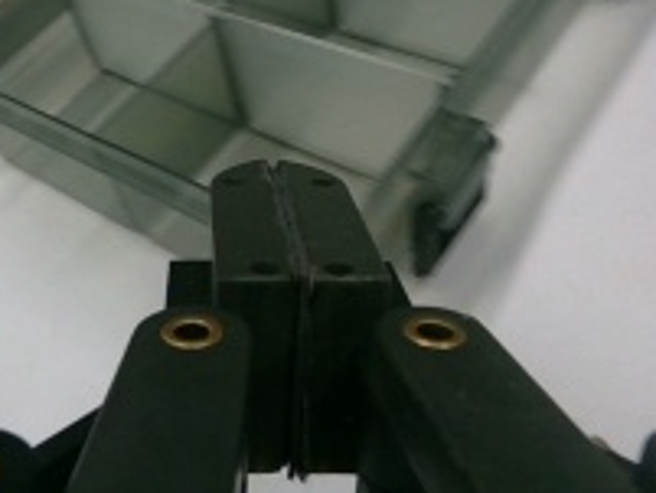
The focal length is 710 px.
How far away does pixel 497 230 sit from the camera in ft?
0.59

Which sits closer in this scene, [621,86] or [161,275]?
[161,275]

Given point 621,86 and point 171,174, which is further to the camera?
point 621,86

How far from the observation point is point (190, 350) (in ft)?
0.24

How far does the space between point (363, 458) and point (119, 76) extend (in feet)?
0.59

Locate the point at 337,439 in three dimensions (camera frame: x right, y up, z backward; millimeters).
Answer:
(1, -24, -88)

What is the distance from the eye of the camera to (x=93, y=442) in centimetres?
5.8

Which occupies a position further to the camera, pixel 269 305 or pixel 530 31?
pixel 530 31

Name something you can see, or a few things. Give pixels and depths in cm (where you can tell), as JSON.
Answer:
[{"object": "box", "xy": [318, 37]}, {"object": "black latch", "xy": [445, 197], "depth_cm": 15.2}]

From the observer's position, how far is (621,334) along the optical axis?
16.2 cm

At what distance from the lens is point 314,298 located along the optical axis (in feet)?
0.27

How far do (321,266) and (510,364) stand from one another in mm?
23

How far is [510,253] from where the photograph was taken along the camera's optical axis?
0.579 feet

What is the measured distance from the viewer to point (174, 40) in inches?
7.67

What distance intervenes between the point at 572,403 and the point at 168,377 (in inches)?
4.31

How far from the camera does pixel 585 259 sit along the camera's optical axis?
6.84 inches

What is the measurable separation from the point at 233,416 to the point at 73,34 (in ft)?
0.63

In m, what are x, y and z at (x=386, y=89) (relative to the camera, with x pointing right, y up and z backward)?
(0.012, 0.035, -0.163)
